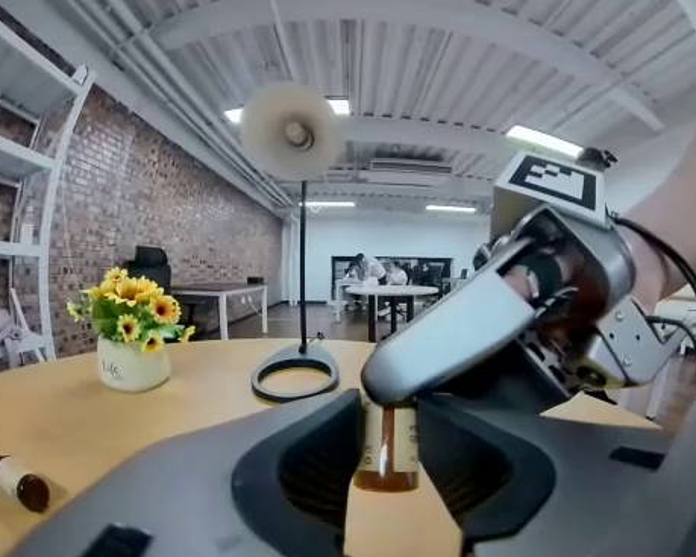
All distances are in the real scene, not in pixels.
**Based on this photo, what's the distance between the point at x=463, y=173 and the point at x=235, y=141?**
13.5 ft

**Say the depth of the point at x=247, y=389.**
1.1 ft

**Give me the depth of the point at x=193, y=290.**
7.3 ft

